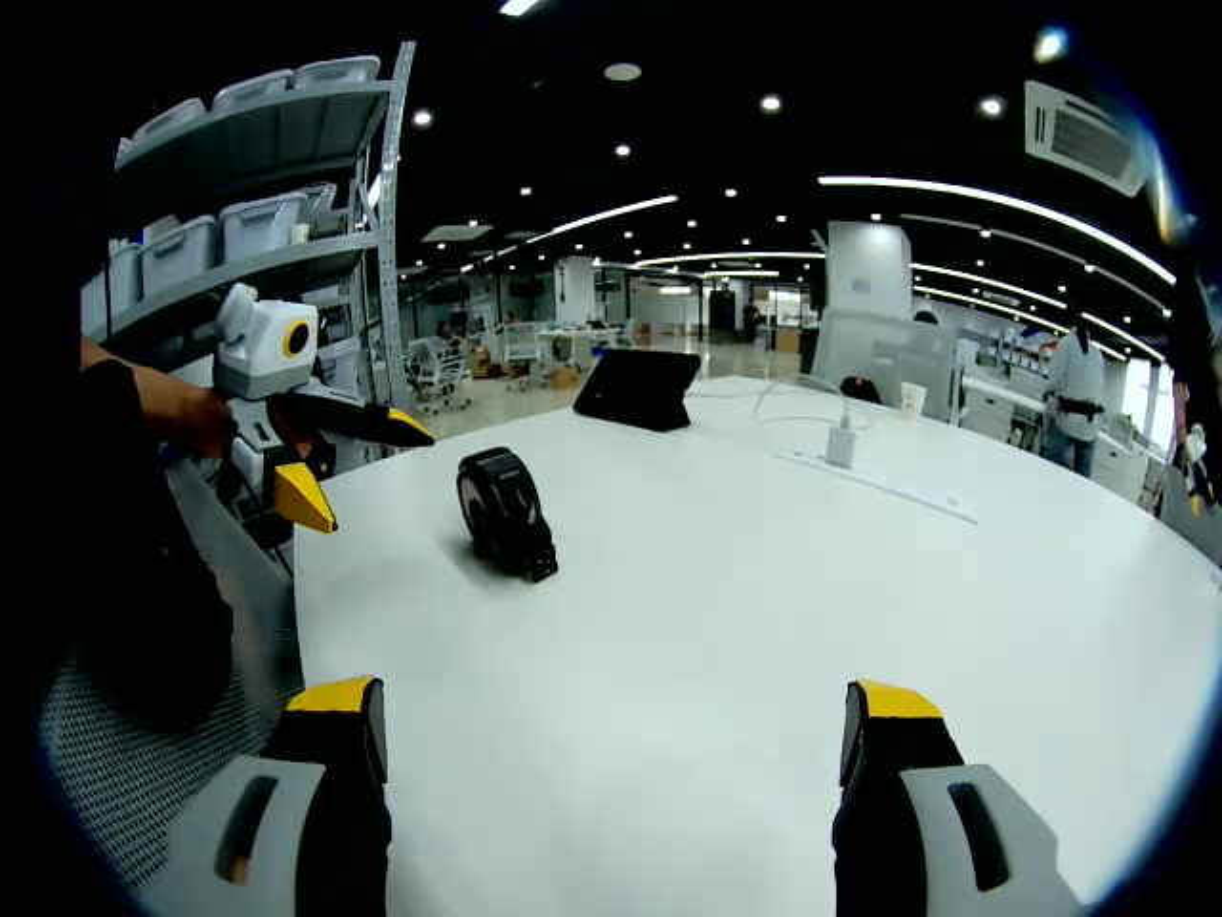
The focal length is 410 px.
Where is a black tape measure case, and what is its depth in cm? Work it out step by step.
Location: (499, 495)
Opposite edges: (482, 453), (524, 574)
Span in pixels = √((524 - 482)² + (574 - 453)²) = 128 px
Real span ≈ 9.7 cm
Distance = focal length · real span / span in pixels = 410 · 9.7 / 128 = 31.1 cm
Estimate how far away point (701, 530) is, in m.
0.355
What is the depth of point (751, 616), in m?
0.250
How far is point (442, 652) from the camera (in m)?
0.225
